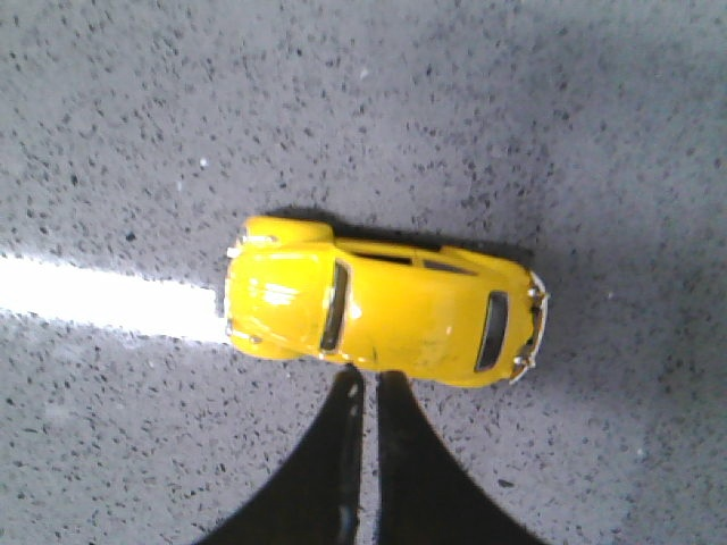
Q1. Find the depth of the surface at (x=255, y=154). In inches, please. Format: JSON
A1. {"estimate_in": 7.7}

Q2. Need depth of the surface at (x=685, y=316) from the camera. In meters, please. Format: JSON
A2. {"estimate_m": 0.210}

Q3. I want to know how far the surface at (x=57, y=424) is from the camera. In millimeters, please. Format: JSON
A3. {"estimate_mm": 200}

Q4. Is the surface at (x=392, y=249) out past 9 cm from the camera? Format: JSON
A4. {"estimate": true}

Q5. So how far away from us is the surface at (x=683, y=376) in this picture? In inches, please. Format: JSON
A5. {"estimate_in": 8.3}

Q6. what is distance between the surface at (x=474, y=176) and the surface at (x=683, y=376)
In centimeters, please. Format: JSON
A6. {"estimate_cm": 11.0}

